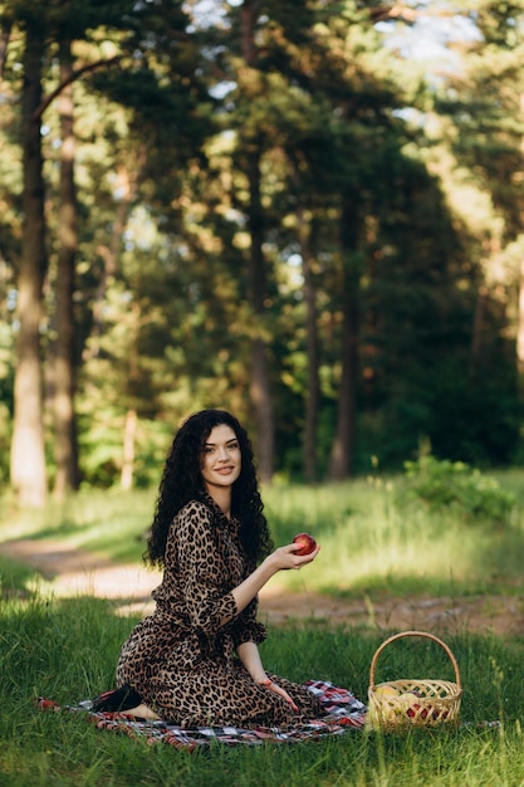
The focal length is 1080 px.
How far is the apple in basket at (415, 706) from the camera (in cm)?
459.4
